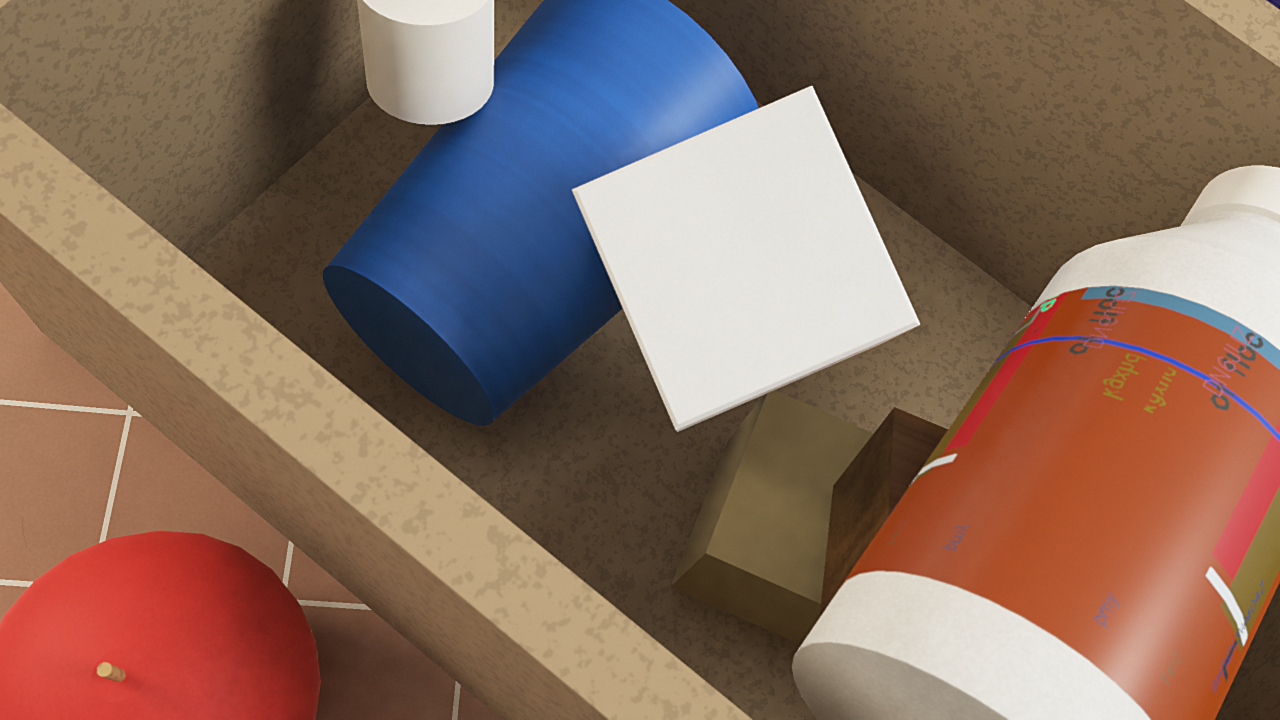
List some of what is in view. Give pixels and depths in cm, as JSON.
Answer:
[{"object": "cap", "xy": [428, 57], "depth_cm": 24.9}]

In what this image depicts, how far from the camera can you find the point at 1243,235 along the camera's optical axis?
22.7 centimetres

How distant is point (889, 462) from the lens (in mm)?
240

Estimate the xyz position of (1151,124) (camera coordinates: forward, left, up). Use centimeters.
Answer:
(27.1, -11.8, 5.4)

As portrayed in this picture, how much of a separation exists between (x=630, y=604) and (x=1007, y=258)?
0.148 meters

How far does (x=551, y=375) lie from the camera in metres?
0.316

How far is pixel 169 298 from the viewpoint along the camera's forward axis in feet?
0.608

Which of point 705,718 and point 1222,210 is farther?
point 1222,210

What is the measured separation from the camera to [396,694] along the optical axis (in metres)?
0.284

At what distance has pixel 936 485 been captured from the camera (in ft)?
0.665

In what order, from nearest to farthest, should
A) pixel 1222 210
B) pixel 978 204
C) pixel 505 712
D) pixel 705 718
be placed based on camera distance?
pixel 705 718 → pixel 1222 210 → pixel 505 712 → pixel 978 204

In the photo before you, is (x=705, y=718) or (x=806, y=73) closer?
(x=705, y=718)

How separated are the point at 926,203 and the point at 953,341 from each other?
0.041m

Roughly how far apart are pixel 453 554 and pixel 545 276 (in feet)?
0.310

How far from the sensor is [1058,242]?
320 millimetres

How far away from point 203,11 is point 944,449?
0.575ft

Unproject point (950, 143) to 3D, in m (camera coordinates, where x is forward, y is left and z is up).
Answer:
(0.318, -0.084, 0.059)

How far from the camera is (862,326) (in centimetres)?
21.2
